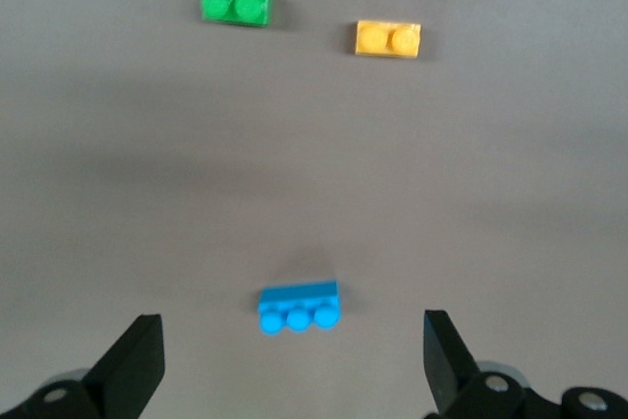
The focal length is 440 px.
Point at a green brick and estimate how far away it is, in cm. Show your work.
Location: (225, 5)
Opposite edges: (202, 2), (270, 10)
Size in the image = √((270 − 202)² + (10 − 2)²) = 68 px
Actual size ≈ 6.5 cm
Distance from the camera = focal length × actual size / size in the image = 440 × 6.5 / 68 = 42.1 cm
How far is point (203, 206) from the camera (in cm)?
52.4
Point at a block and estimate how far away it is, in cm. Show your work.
Location: (299, 305)
Opposite edges: (258, 312), (339, 304)
Size in the image = √((339 − 258)² + (312 − 304)²) = 81 px
Actual size ≈ 9.5 cm
Distance from the camera = focal length × actual size / size in the image = 440 × 9.5 / 81 = 51.6 cm
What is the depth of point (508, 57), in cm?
47.7
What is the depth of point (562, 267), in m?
0.543
